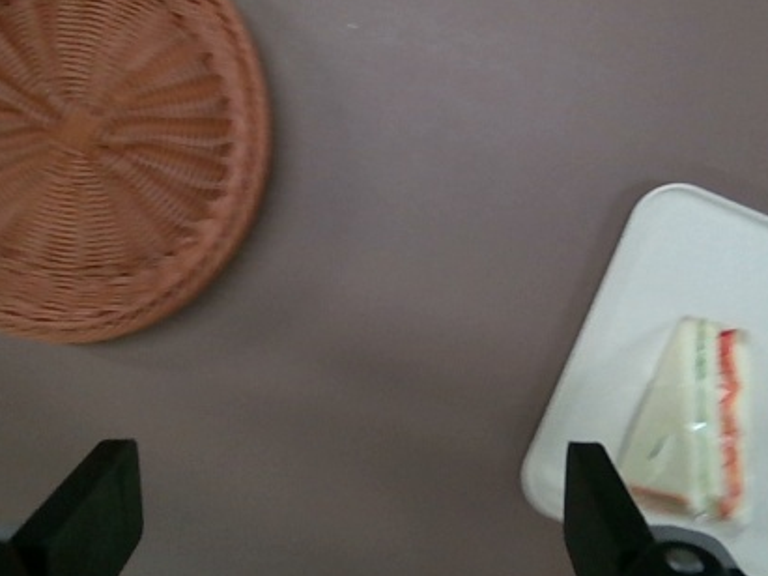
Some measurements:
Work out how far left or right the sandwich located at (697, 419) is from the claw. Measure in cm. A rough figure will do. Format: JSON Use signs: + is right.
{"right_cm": 22}
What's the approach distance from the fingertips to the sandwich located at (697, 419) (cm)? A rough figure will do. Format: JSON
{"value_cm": 33}
